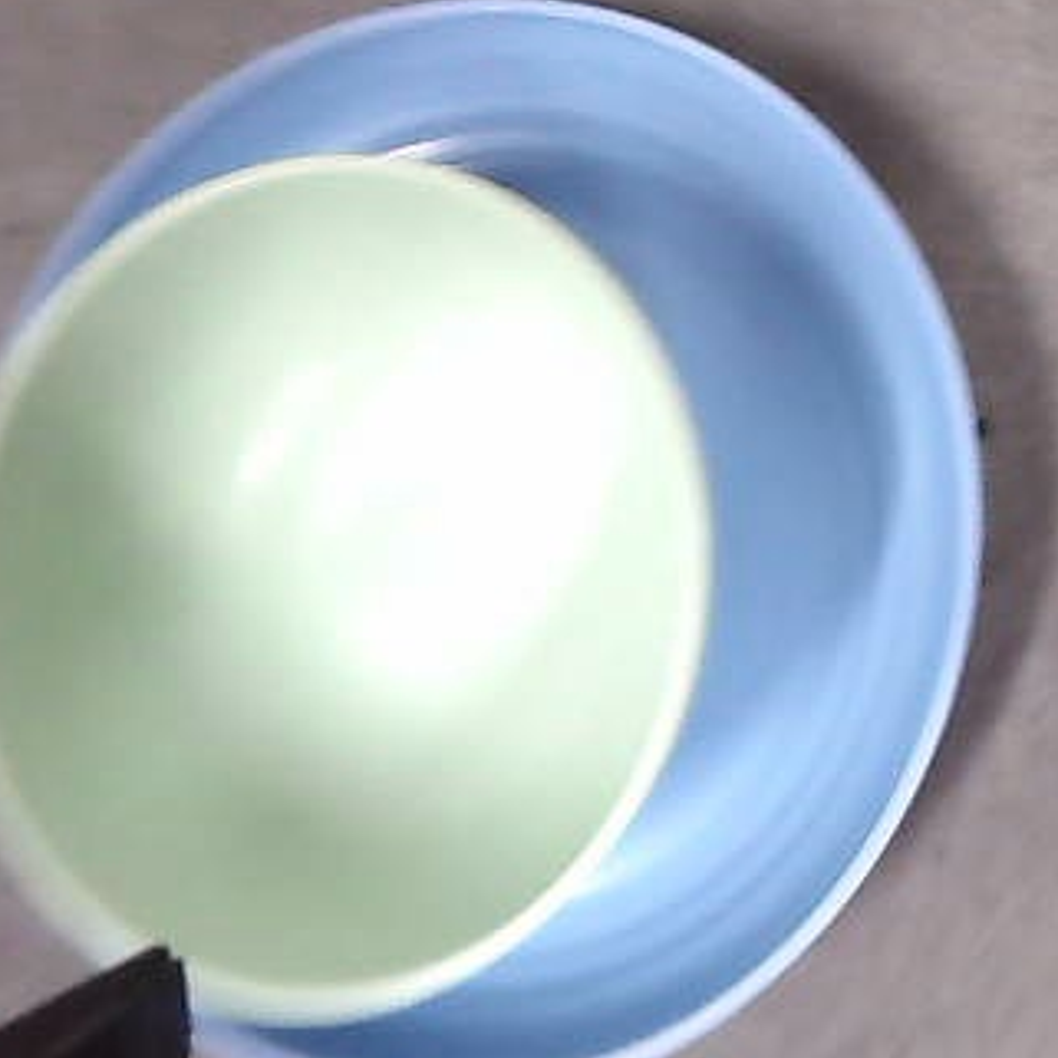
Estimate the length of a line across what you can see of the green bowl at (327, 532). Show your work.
Actual size ≈ 13.9 cm
Edge pixels: (323, 159), (323, 1020)
Size in pixels = 1020 - 159 = 861 px
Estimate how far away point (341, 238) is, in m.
0.256
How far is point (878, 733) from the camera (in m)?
0.273
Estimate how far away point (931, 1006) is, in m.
0.275
